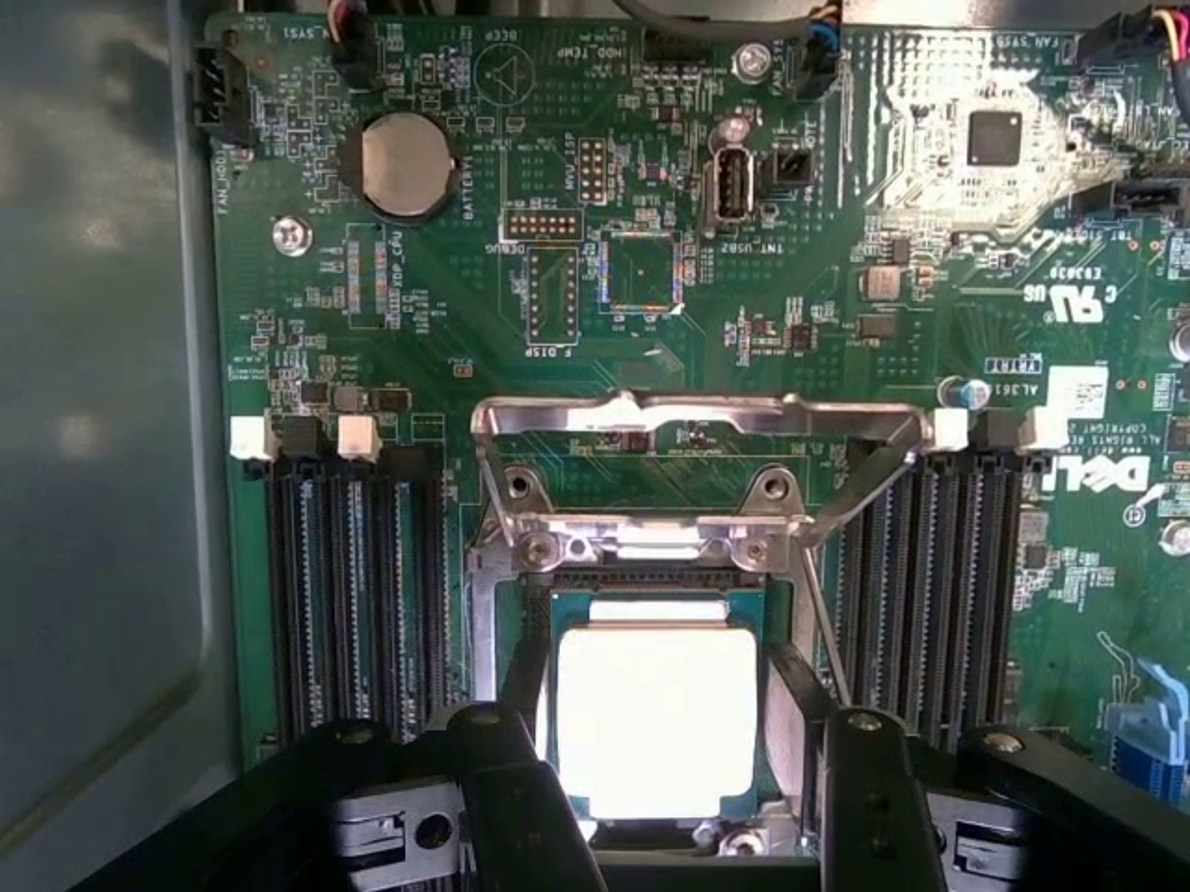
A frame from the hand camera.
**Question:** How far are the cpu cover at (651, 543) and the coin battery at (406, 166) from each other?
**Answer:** around 91 millimetres

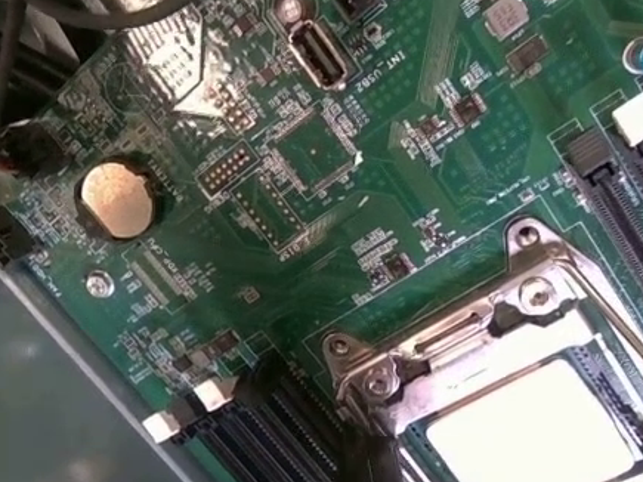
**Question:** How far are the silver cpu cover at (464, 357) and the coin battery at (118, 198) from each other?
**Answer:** around 96 millimetres

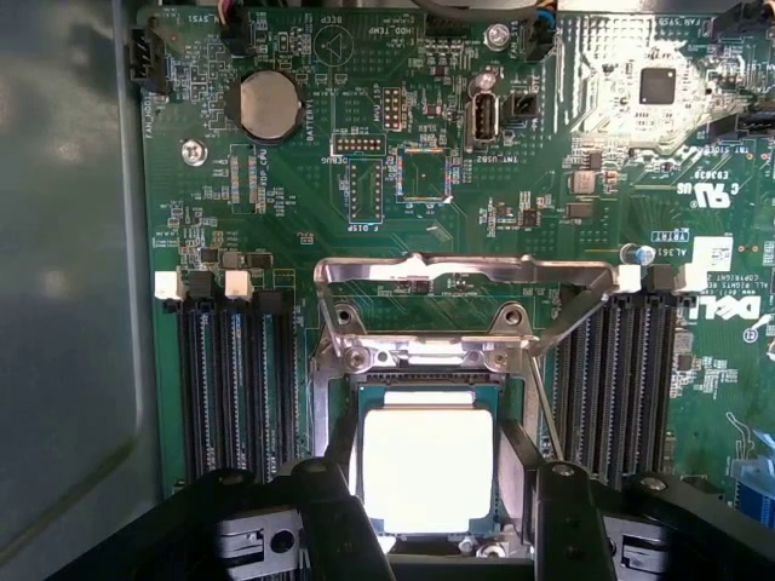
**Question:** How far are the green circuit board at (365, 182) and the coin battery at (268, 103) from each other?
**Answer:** around 37 millimetres

